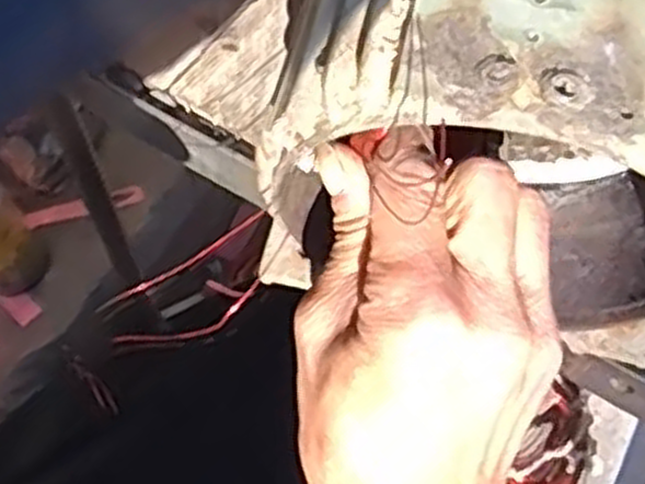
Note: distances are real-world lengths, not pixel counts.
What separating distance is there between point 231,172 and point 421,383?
0.714 ft

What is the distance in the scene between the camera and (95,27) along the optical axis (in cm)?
34.3

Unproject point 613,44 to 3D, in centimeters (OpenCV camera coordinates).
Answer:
(8.5, -5.8, 24.4)

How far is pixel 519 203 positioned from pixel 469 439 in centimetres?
7.5

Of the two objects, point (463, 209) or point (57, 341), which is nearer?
point (463, 209)

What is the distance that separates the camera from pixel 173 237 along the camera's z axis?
3.057 feet

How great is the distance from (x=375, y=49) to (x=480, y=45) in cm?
3.2

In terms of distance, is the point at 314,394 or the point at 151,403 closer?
the point at 314,394

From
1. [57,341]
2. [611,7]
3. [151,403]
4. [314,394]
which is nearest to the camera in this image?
[611,7]

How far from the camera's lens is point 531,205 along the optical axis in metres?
0.287

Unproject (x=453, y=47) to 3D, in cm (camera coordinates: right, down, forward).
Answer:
(3.8, -5.6, 24.4)

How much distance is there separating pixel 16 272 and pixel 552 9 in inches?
26.58

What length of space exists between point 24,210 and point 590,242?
2.106ft

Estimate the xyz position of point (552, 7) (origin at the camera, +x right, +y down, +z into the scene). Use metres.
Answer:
(0.069, -0.071, 0.251)

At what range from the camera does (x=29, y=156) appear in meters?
0.861

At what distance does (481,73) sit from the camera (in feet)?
0.783

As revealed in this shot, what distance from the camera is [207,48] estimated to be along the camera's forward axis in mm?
446

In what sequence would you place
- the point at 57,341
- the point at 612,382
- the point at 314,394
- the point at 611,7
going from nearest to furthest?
the point at 611,7, the point at 314,394, the point at 612,382, the point at 57,341

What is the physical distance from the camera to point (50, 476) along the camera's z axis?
22.07 inches

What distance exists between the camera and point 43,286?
85.2 cm

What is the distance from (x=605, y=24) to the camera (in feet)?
0.813
